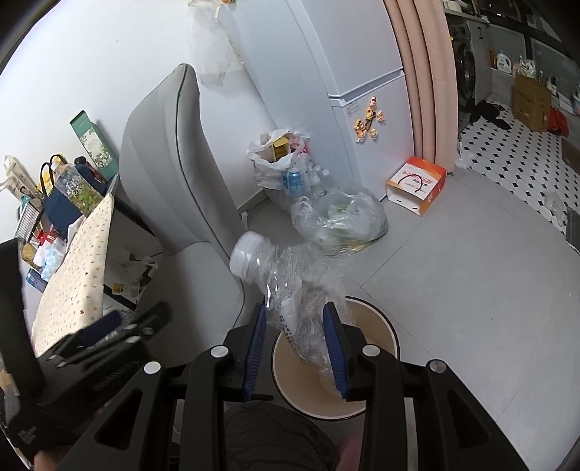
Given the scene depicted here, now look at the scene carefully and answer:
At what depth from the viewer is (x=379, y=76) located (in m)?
0.66

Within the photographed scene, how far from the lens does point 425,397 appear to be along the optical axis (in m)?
0.05

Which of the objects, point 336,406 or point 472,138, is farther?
point 472,138

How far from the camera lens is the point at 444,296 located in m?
0.69

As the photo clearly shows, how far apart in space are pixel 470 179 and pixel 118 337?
4.635 ft

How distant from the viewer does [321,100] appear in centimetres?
70.8

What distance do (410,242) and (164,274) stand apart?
3.128 feet

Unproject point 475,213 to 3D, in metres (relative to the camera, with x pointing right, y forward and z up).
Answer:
(0.874, 0.812, 0.124)

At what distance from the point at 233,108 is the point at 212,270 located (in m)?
0.84

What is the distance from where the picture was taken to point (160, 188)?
0.56 m

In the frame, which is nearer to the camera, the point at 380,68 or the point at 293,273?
the point at 293,273

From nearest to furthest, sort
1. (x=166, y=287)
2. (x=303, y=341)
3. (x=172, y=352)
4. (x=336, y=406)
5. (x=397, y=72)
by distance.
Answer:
1. (x=303, y=341)
2. (x=336, y=406)
3. (x=172, y=352)
4. (x=166, y=287)
5. (x=397, y=72)

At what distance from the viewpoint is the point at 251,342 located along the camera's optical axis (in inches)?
3.33

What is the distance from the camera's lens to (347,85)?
61.9cm

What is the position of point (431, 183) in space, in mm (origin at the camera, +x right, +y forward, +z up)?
(645, 879, 249)

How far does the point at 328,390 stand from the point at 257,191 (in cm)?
111.4

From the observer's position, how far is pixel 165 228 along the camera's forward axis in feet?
2.09

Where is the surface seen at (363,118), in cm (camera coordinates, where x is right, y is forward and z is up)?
(26.5, 72.5, 43.2)

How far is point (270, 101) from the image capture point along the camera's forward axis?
0.96m

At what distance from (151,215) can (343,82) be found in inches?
28.90

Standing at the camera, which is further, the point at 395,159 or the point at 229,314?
the point at 395,159

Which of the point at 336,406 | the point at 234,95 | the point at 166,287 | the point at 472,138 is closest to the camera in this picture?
the point at 336,406

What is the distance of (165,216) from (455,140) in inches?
48.51
